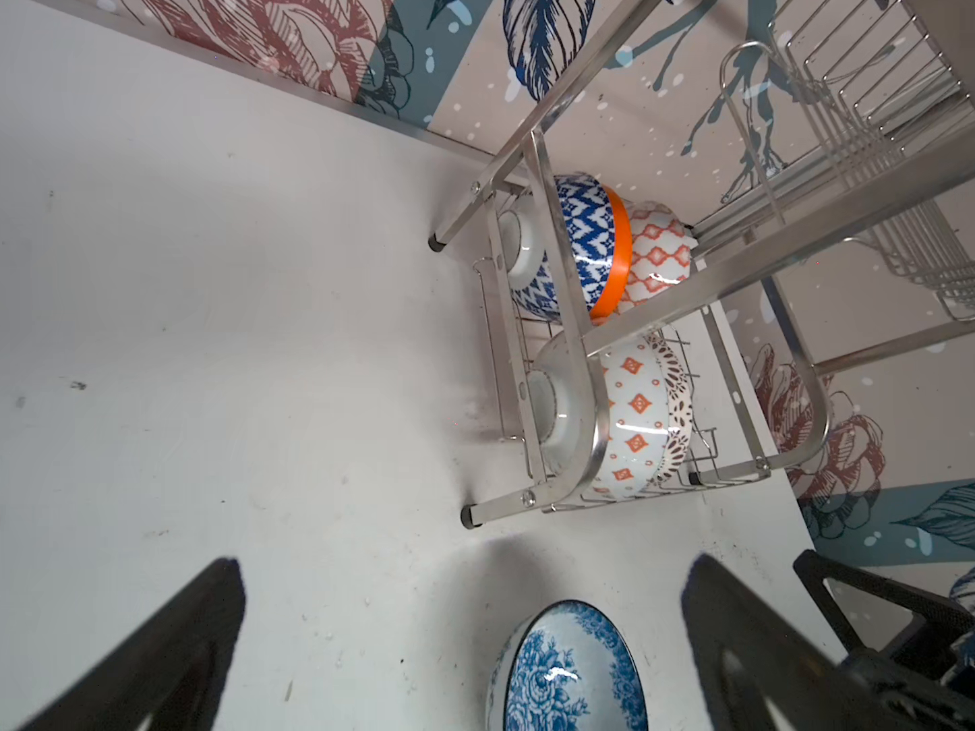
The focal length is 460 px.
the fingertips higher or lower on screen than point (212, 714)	higher
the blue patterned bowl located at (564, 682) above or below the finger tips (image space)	below
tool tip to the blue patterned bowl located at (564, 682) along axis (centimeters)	11.7
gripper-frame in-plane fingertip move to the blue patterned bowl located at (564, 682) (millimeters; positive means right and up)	(76, -272)
